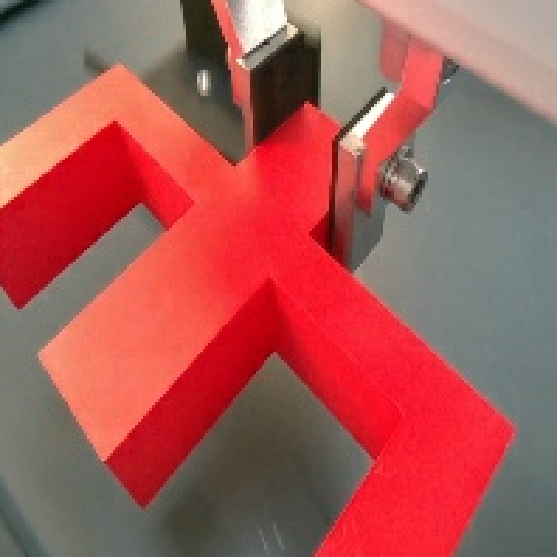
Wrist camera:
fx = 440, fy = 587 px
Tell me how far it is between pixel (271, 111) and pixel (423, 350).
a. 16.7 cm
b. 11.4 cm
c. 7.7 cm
c. 7.7 cm
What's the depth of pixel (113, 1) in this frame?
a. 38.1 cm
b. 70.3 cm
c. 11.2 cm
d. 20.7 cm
a. 38.1 cm
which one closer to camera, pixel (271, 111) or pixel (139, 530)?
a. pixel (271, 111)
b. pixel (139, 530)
a. pixel (271, 111)
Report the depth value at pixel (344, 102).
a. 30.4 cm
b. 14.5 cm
a. 30.4 cm
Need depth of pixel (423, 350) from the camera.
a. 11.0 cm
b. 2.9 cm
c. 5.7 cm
a. 11.0 cm
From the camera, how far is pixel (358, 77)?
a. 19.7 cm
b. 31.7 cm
b. 31.7 cm
